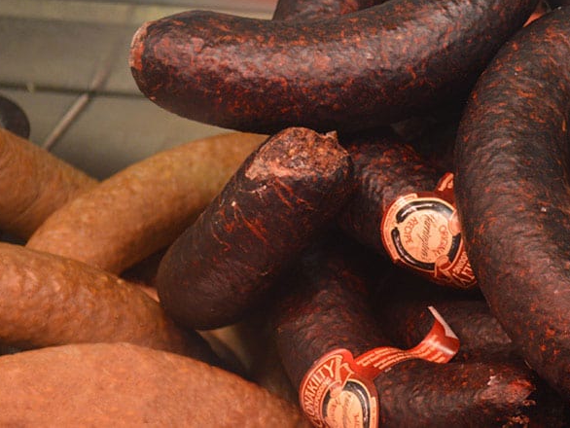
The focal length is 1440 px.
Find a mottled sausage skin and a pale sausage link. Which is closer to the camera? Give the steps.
Mottled sausage skin: pixel (546, 208), depth ≈ 54.4 cm
Pale sausage link: pixel (144, 202), depth ≈ 69.8 cm
Depths: 54.4 < 69.8
Closer: mottled sausage skin
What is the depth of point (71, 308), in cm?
62.5
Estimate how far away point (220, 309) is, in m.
0.619
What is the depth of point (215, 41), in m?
0.581
